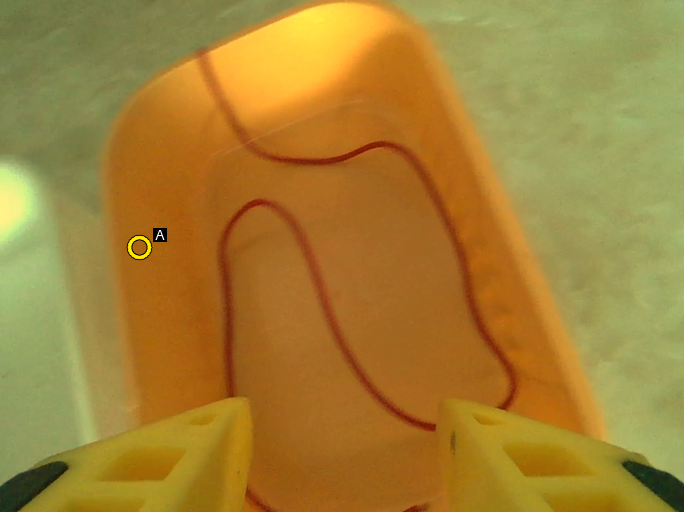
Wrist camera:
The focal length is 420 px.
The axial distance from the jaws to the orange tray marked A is 4.6in.
